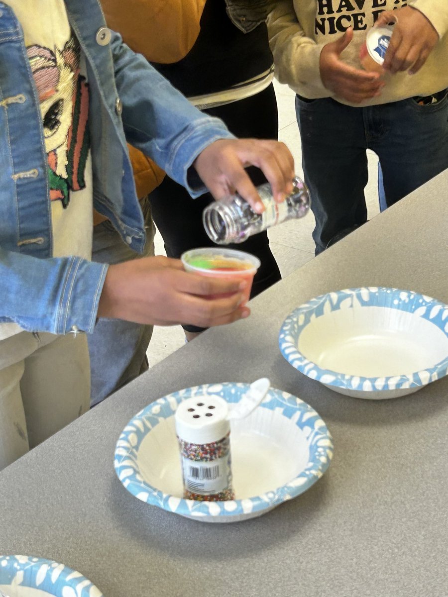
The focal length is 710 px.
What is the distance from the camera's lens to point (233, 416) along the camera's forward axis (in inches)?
24.7

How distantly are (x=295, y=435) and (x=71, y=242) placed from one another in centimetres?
39

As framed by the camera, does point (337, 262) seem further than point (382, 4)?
No

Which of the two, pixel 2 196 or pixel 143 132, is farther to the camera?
pixel 143 132

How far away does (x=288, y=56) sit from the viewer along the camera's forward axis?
5.02 feet

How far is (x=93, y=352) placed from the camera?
1.43 meters

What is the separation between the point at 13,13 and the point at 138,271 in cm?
31

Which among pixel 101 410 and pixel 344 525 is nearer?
pixel 344 525

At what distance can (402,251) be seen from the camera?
1.08 meters

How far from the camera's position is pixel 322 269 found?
105cm

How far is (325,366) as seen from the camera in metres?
0.86

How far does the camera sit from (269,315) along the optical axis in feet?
3.18

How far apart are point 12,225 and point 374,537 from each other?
20.3 inches

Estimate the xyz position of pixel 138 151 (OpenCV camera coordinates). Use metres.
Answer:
(-0.15, -0.25, 1.22)

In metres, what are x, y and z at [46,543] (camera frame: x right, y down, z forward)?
(-0.16, 0.23, 0.66)

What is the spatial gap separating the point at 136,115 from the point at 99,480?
51 cm

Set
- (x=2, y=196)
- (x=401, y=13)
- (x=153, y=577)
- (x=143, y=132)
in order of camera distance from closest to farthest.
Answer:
(x=153, y=577) → (x=2, y=196) → (x=143, y=132) → (x=401, y=13)

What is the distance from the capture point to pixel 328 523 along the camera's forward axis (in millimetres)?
657

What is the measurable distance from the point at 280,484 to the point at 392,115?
1097 millimetres

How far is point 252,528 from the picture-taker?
658 mm

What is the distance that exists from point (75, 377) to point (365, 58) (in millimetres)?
892

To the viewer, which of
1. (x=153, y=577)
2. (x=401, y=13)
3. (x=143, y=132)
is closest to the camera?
(x=153, y=577)

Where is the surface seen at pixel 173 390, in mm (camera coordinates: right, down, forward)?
(-59, 109, 843)
